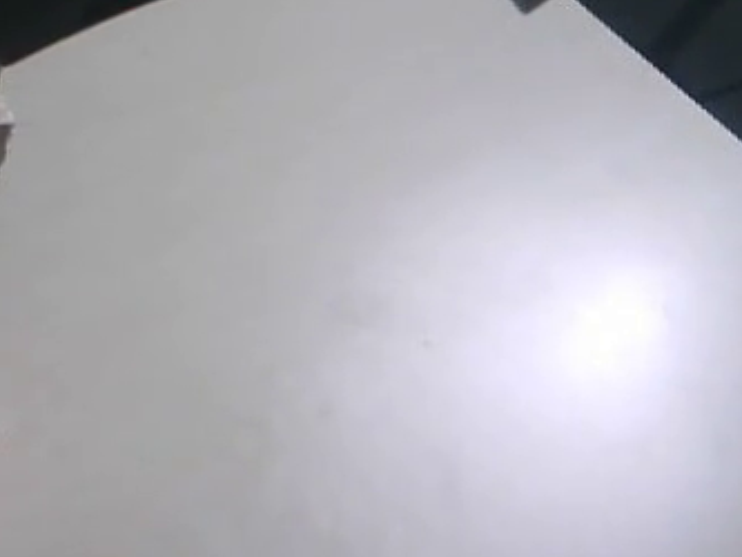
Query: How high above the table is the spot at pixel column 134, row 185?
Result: 0.0 inches
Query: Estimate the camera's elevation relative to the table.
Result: 13.2 inches
